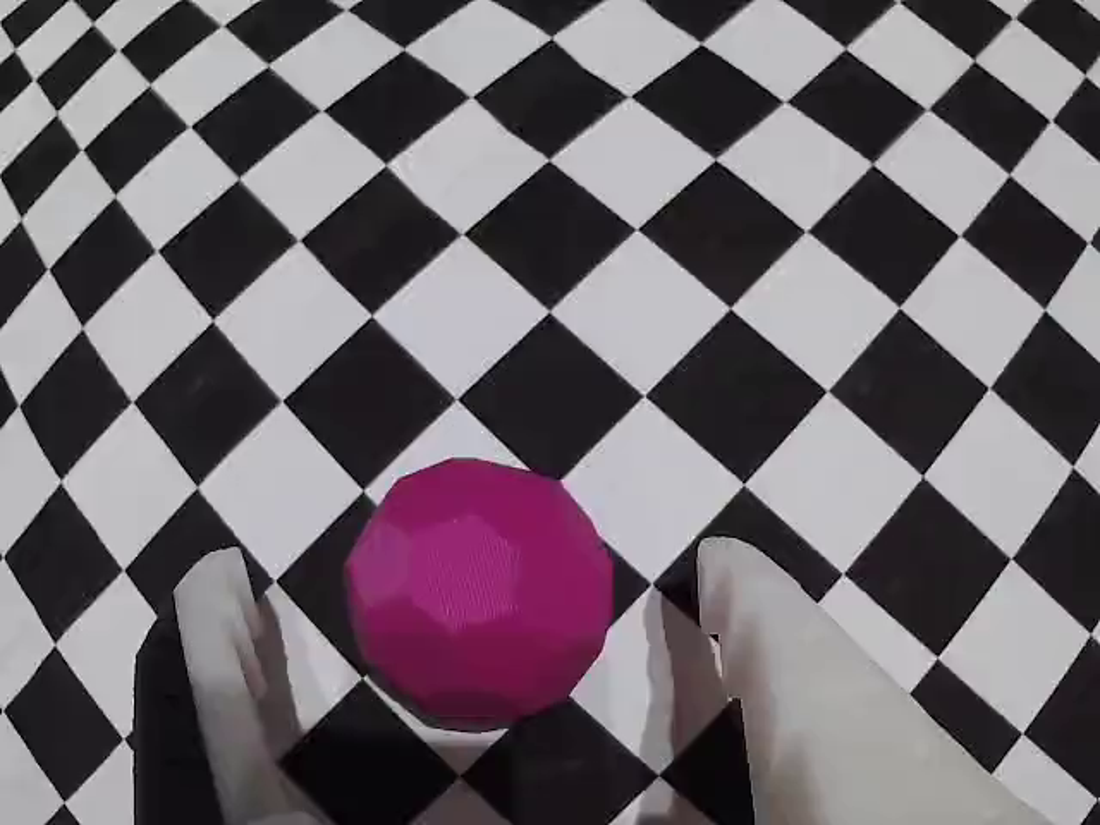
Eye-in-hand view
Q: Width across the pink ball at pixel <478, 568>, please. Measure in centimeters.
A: Around 3.2 centimeters, I'd say.
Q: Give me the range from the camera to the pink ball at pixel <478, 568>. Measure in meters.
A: The depth is 0.103 meters.
